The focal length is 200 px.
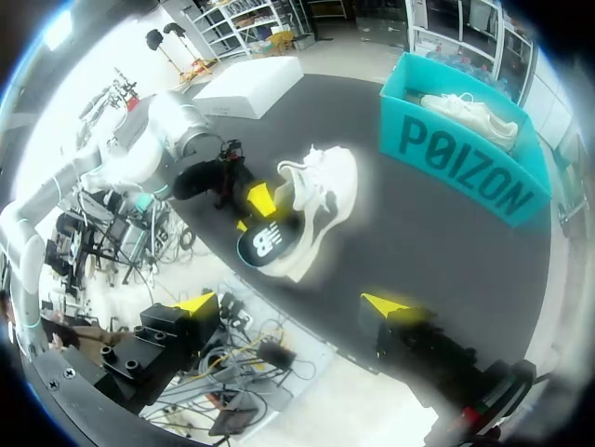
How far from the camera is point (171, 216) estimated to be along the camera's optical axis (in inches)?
66.34

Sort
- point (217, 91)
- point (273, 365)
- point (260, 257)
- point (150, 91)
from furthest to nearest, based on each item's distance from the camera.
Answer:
point (150, 91) > point (273, 365) > point (217, 91) > point (260, 257)

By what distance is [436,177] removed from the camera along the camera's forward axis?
33.0 cm

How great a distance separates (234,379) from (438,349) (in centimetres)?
119.3

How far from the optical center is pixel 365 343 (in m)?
0.28

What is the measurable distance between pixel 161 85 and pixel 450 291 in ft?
16.85

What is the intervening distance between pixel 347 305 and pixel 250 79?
710mm

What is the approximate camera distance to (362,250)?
34.1 cm

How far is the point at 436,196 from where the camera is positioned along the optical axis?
1.057ft

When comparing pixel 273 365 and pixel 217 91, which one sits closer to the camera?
pixel 217 91

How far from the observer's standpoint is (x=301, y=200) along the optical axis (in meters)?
0.27

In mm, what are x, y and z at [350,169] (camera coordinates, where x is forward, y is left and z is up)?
(352, -113, 106)

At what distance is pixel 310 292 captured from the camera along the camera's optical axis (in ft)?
1.13

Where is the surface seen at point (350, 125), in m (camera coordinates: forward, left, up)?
(0.448, -0.153, 0.261)

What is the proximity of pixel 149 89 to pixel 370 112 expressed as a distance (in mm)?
4661

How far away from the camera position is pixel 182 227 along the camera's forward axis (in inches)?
62.10

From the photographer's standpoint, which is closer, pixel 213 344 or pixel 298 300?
pixel 298 300

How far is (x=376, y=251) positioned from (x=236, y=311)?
0.93 metres

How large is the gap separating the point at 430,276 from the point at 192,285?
1510 millimetres

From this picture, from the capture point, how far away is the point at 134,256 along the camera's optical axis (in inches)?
59.86

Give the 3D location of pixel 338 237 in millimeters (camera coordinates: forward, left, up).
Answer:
(364, -89, -21)

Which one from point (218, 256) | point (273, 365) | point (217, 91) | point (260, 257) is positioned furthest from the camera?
point (273, 365)

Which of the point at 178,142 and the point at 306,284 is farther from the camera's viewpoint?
the point at 306,284
